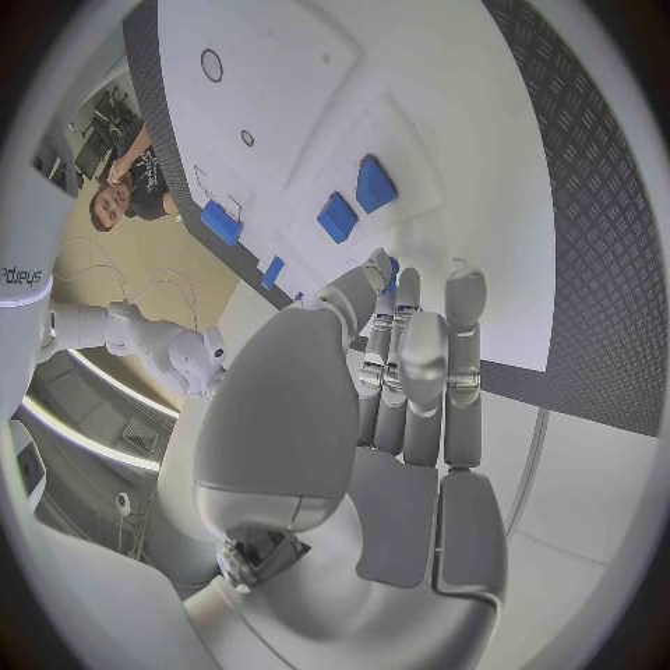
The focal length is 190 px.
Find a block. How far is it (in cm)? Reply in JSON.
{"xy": [338, 219], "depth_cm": 11.0}
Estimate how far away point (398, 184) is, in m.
0.084
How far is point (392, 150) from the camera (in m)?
0.071
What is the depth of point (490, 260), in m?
0.088
